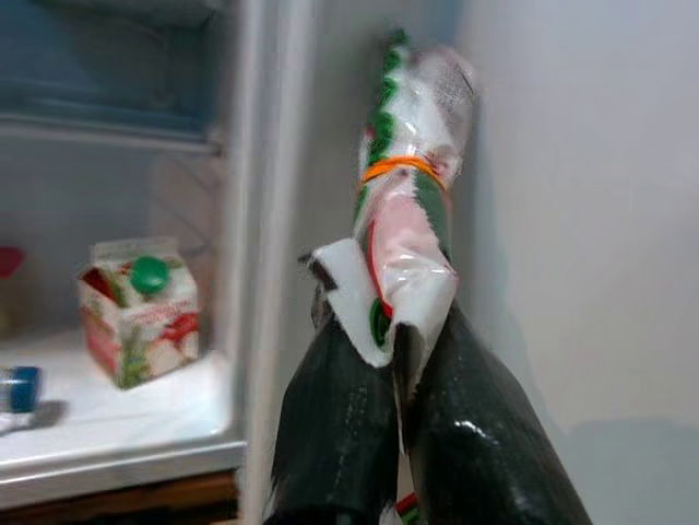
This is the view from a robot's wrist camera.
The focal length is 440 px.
<question>Quick one: depth of the blue cap seen at 25,377? Answer in a sentence.</question>
<answer>Relative to the camera, the blue cap seen at 25,377 sits at a depth of 30.5 centimeters.</answer>
<question>The blue cap seen at 25,377 and the green cap seen at 149,272: distance? Answer in a sentence.</question>
<answer>The segment joining the blue cap seen at 25,377 and the green cap seen at 149,272 has a length of 10.6 centimeters.</answer>
<question>From where this photo was taken, how far away is the green cap seen at 149,272? Answer in a sentence.</question>
<answer>The green cap seen at 149,272 lies at roughly 34.2 centimeters from the camera.</answer>
<question>Tell me the actual length of the blue cap seen at 25,377. Answer in a sentence.</question>
<answer>In real life, the blue cap seen at 25,377 is about 3.1 centimeters long.</answer>
